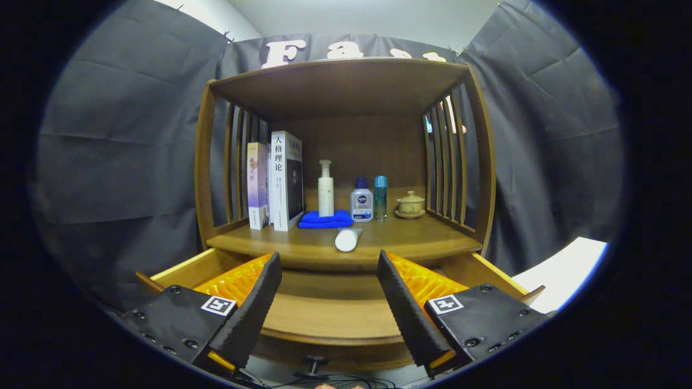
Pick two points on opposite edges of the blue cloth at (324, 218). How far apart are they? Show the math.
Actual span: about 12.1 cm
Edge pixels: (301, 219), (351, 218)
Span in the image = sqrt((351 - 301)^2 + (219 - 218)^2) = 50 px
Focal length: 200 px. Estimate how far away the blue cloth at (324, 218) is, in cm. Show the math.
Depth = focal length * actual span / span in the image = 200 * 12.1 / 50 = 48.4 cm
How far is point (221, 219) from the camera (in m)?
0.80
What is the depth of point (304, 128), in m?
0.66
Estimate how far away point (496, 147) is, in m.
0.84
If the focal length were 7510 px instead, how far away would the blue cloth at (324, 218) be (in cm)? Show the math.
Depth = focal length * actual span / span in the image = 7510 * 12.1 / 50 = 1817.4 cm
